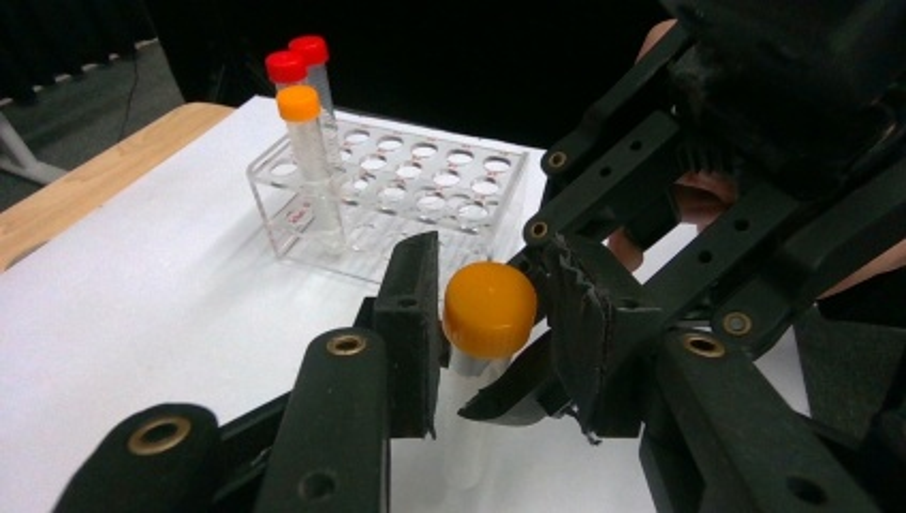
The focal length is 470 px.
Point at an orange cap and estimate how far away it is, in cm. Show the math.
Pixel: (488, 296)
Edge pixels: (445, 309), (535, 309)
Size in the image = 535 - 445 = 90 px
Actual size: about 1.8 cm
Distance from the camera = focal length * actual size / size in the image = 470 * 1.8 / 90 = 9.4 cm
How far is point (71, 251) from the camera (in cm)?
32.5
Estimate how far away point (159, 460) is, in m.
0.052
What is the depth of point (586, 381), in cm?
7.8
